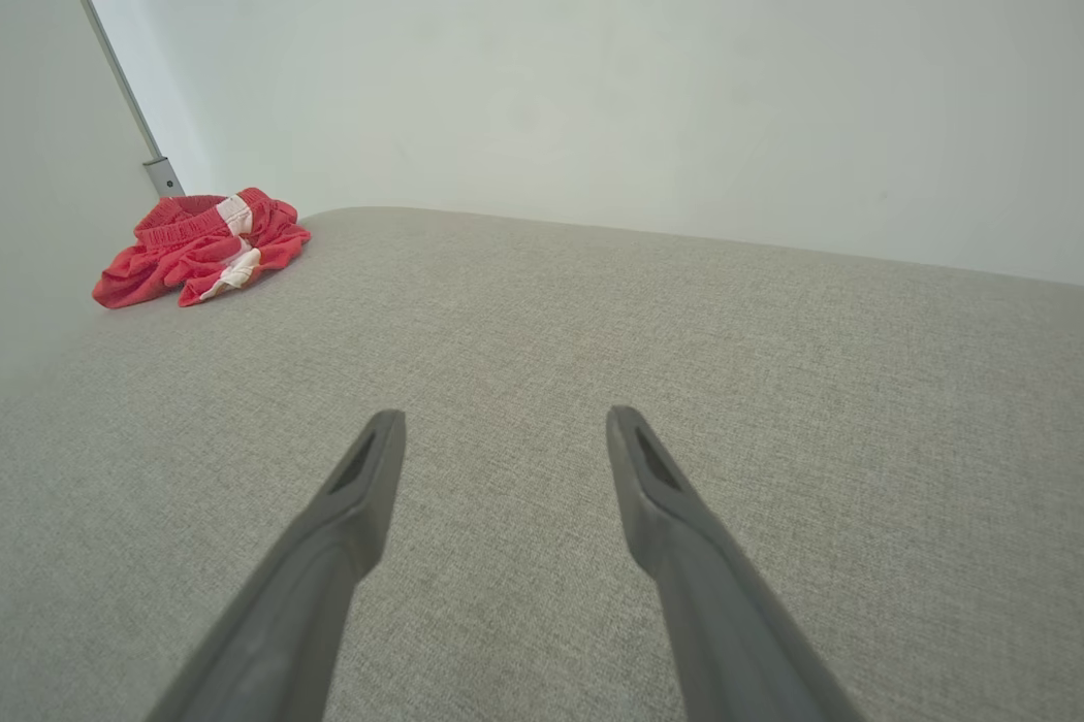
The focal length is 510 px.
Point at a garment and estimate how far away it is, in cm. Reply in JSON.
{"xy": [198, 248], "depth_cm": 41.2}
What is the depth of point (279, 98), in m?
0.783
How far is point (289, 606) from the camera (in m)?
0.066
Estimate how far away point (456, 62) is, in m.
0.599
